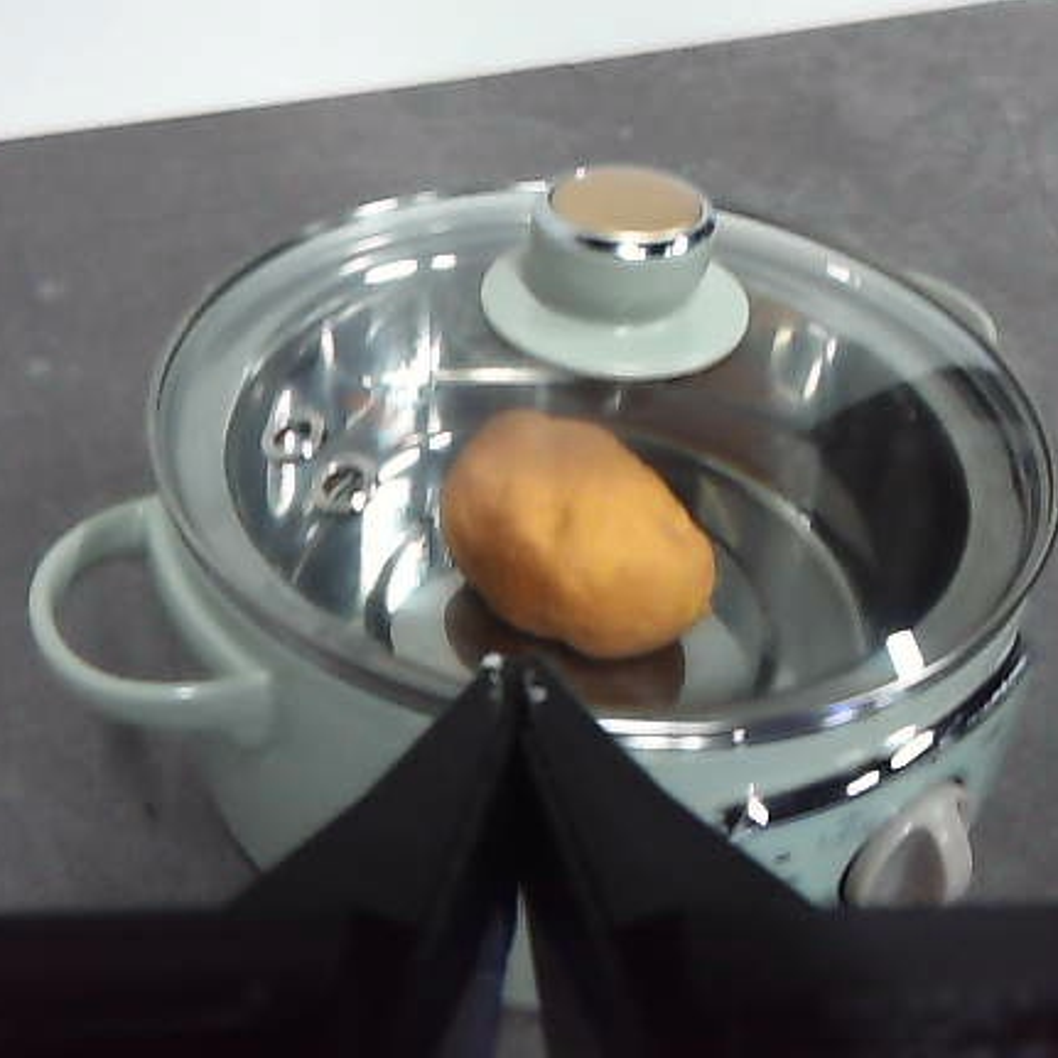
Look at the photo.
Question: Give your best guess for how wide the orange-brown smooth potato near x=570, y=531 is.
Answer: about 8.6 centimeters

